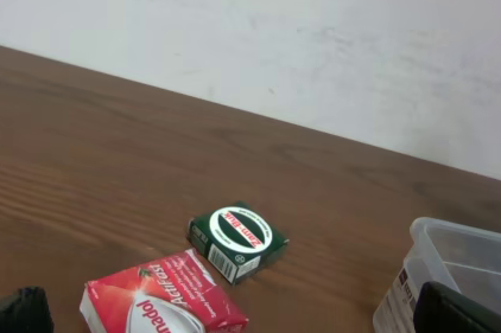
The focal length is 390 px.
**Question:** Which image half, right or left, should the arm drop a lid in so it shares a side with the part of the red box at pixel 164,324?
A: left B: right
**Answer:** A

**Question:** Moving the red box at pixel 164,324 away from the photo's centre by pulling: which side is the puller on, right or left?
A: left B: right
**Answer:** A

